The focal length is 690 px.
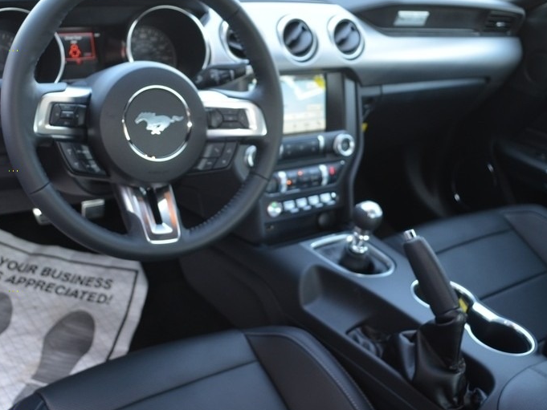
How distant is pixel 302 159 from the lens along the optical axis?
1.78m

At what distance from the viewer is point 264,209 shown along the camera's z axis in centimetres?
171

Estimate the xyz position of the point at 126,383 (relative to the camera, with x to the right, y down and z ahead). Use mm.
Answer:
(-267, 326, 1258)

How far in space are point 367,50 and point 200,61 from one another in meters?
0.51

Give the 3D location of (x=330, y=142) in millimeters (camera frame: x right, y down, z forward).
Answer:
(149, -164, 1809)

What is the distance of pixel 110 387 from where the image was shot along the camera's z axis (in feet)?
4.08

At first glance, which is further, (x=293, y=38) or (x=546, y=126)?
(x=546, y=126)

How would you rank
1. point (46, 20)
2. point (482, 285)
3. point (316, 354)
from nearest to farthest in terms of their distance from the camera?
point (46, 20), point (316, 354), point (482, 285)

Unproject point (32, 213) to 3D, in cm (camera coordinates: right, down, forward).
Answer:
(-70, 2, 199)

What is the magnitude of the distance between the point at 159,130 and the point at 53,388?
495mm

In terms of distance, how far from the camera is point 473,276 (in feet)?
5.69

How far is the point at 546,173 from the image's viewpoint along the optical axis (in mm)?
2201

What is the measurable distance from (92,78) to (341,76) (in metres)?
0.80

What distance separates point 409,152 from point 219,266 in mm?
946

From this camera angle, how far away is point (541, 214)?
1954 mm

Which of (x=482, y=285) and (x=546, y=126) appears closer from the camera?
(x=482, y=285)

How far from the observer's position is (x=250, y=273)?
69.6 inches

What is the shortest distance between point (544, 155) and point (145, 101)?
1517 mm

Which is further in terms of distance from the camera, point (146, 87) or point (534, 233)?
point (534, 233)

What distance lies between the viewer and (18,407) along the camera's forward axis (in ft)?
3.83

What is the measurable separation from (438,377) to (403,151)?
4.39ft

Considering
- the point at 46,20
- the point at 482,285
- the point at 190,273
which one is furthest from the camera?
the point at 190,273

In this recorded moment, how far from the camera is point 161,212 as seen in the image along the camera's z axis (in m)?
1.25
